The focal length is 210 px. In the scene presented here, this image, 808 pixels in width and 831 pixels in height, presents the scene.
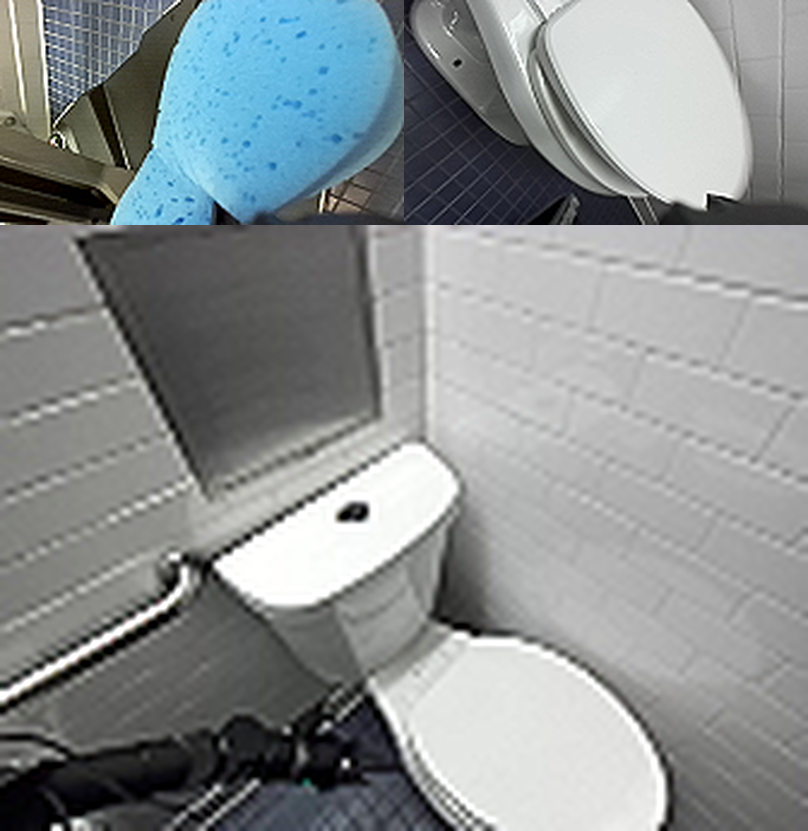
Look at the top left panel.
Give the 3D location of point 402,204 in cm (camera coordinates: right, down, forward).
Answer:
(47.4, 20.8, 47.8)

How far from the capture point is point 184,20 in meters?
0.297

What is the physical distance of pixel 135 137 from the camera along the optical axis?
0.446m

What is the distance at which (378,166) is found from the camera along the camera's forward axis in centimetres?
47.3

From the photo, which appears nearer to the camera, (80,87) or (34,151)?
(34,151)

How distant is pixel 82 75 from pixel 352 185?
38.83 inches

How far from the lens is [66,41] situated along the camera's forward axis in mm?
866

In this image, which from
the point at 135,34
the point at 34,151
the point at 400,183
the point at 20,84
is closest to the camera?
the point at 34,151

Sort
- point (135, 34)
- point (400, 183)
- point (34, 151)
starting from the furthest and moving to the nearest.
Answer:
point (135, 34)
point (400, 183)
point (34, 151)

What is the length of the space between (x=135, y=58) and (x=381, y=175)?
1.977ft

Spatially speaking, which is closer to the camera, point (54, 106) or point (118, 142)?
point (118, 142)

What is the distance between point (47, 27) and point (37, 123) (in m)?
0.450

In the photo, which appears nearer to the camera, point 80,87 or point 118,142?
point 118,142

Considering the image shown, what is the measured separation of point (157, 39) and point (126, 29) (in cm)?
44.9

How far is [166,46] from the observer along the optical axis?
32.1 centimetres

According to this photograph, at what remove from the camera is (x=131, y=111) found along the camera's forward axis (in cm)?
44.5

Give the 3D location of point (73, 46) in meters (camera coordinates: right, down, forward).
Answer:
(-0.502, -0.278, 0.853)

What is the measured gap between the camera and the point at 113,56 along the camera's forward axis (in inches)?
29.98

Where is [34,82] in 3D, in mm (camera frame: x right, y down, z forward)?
(-749, -148, 967)

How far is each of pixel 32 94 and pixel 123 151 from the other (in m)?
0.796

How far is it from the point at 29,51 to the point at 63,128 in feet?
2.133

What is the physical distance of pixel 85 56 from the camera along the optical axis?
0.835 meters

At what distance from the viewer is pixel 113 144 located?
47.6 cm
